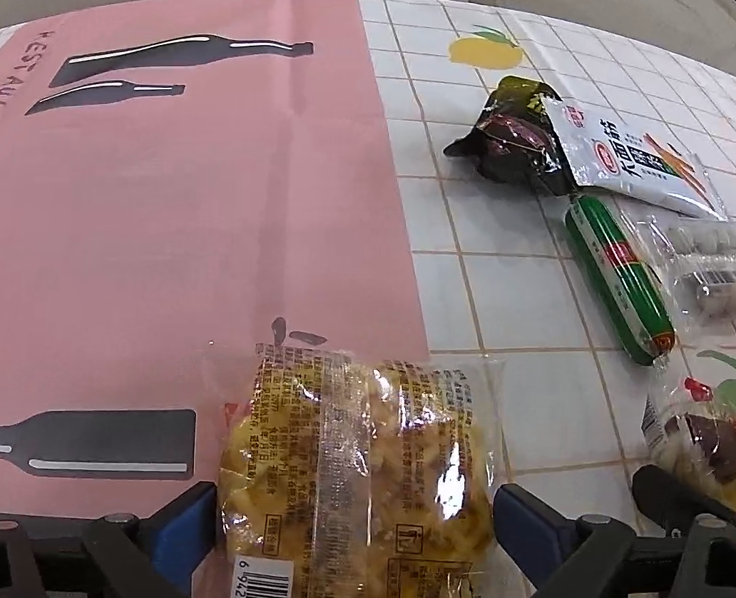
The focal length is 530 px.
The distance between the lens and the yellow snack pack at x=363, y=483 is 0.12 m.
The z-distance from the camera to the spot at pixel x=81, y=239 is 0.21 m.
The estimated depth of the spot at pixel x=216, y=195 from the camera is 0.23 m.
